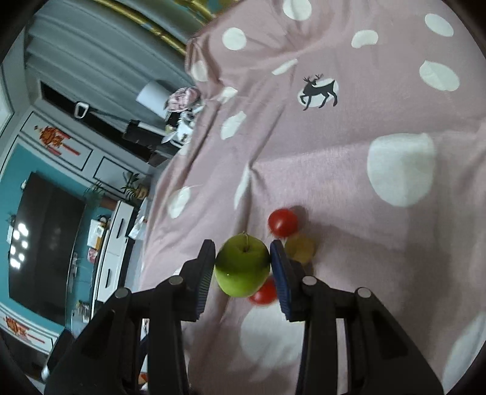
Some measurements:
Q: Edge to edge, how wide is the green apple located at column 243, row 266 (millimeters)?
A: 36mm.
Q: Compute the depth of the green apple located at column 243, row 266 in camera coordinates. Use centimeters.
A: 10.7cm.
